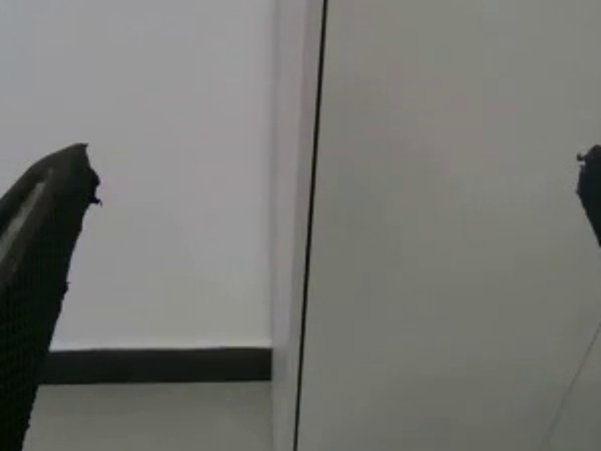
How far away does point (125, 228) sit from the point where this was shot?
709 mm
How far away does point (139, 379) sit from the point where this was shot?
852 mm
How far away does point (95, 31) sit from the point where this was shot?
572 mm
How far away does point (234, 59) sit from the point where this was shot?
600 mm
How far away does point (236, 228) sit from the point where this was shot?
721 mm
